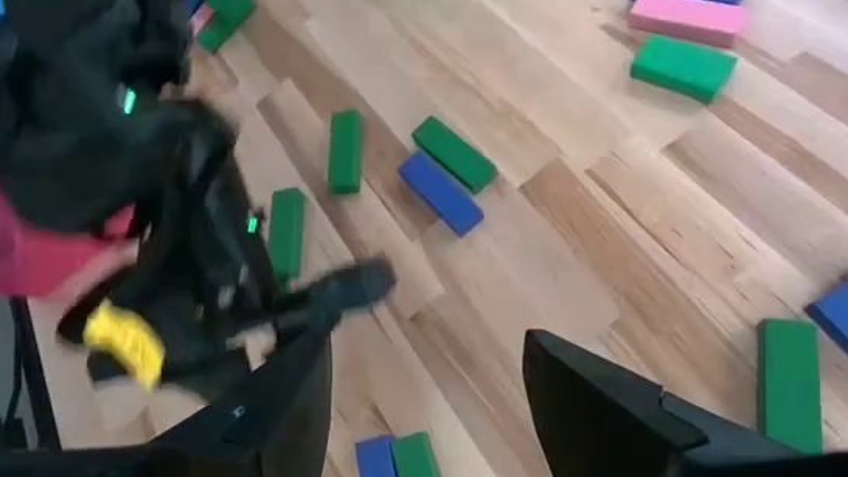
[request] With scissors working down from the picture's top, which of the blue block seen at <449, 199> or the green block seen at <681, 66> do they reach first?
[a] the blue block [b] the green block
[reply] b
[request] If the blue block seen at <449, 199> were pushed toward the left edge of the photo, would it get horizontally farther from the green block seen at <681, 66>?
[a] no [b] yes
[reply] b
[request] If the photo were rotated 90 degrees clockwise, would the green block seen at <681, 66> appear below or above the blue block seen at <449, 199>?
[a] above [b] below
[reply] b
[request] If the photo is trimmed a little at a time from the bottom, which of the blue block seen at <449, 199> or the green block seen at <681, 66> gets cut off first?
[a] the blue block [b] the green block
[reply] a
